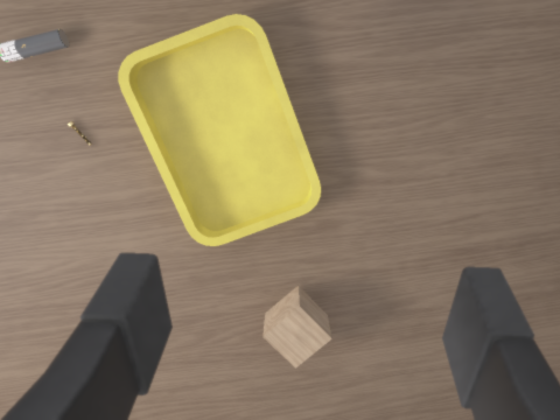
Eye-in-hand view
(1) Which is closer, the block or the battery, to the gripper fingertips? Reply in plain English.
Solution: The block is nearest.
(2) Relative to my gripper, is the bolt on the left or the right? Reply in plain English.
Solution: From what I can see, left.
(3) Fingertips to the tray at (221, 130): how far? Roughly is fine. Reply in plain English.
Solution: I estimate 0.30 metres.
